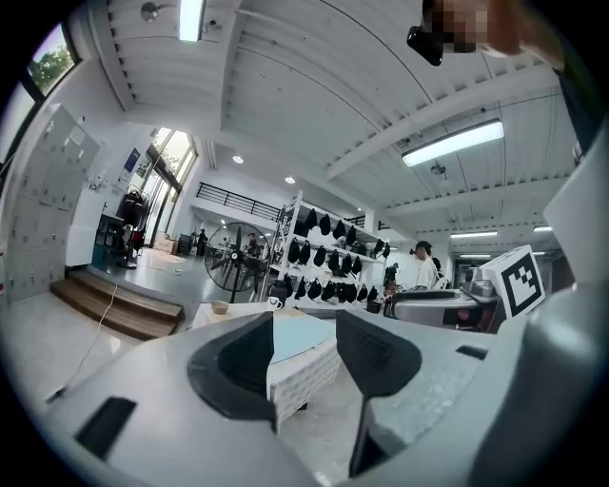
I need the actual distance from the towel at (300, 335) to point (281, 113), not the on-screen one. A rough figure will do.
About 2.4 m apart.

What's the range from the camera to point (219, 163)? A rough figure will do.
Depth: 5.6 m.

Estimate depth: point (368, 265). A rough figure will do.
It's about 2.9 m away.

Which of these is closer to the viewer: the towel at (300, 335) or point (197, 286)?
The towel at (300, 335) is nearer.

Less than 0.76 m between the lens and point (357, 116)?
nope

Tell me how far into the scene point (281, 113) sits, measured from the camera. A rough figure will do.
Around 1.5 m.

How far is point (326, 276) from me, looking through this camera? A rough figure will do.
It's roughly 1.9 m from the lens.

